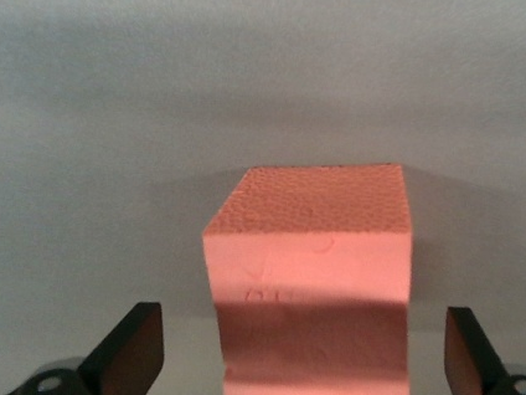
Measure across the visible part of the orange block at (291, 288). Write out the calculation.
True size ≈ 5.5 cm
Opposite edges: (211, 288), (408, 288)
Size in pixels = 408 - 211 = 197 px
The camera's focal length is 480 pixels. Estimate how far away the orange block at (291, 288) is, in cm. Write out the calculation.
Depth = focal length * true size / size in pixels = 480 * 5.5 / 197 = 13.4 cm
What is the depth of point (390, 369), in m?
0.138
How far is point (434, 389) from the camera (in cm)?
21.1
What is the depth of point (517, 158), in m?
0.179
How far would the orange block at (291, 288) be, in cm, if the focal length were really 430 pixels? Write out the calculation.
Depth = focal length * true size / size in pixels = 430 * 5.5 / 197 = 12.0 cm
